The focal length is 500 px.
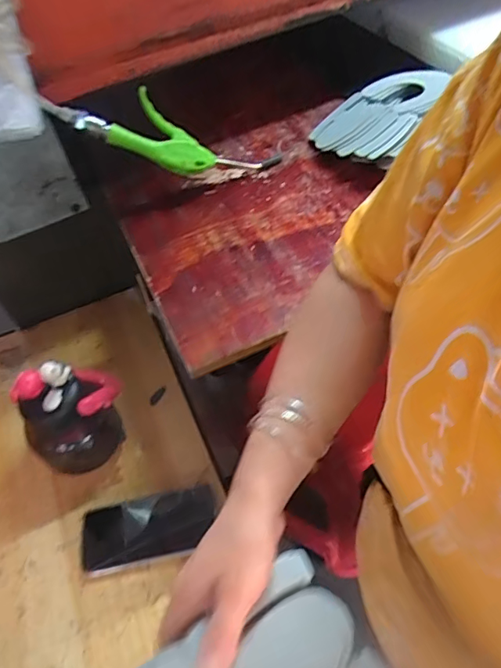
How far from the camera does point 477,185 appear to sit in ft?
0.866

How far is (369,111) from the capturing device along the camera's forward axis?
2.139 feet

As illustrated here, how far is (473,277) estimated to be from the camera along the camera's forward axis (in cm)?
25.7

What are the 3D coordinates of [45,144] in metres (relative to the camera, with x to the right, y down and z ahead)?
(-0.262, -0.243, 0.633)

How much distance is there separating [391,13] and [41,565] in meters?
0.997

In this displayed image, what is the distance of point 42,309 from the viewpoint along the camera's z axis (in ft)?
2.750

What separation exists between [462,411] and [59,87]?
628 mm

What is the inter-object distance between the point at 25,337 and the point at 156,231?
380mm

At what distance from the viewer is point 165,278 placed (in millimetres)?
558

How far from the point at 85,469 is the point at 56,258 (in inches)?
11.92

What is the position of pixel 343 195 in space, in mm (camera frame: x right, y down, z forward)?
(114, -172, 614)

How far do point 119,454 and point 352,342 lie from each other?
42.7 cm

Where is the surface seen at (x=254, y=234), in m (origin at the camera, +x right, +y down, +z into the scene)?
(0.004, -0.119, 0.594)

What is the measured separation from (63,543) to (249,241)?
0.432 metres

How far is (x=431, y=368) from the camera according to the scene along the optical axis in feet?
0.901

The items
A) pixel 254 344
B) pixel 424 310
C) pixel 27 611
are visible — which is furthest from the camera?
pixel 27 611

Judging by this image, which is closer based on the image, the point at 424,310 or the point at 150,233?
the point at 424,310

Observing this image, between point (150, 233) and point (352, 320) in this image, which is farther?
point (150, 233)

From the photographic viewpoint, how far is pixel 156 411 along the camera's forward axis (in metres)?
0.722

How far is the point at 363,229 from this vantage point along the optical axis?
366 mm

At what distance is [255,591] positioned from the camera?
1.001ft

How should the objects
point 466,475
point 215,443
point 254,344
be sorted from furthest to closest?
point 215,443
point 254,344
point 466,475

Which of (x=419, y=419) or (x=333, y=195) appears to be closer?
(x=419, y=419)
